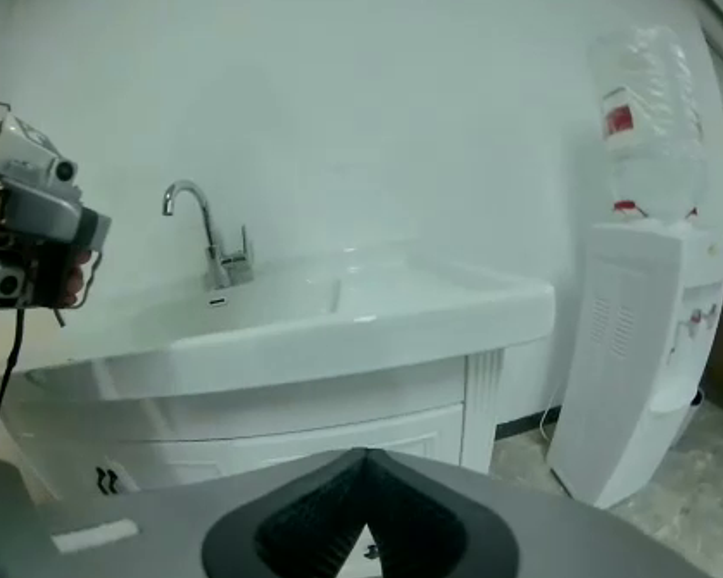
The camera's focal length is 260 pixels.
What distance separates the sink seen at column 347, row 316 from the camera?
21.2 centimeters.
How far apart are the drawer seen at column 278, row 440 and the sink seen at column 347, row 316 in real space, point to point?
19.5 centimeters.
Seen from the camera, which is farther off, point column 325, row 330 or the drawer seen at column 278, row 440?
The drawer seen at column 278, row 440.
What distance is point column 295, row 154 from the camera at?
64.7 centimeters.
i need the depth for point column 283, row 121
62.7 centimeters.
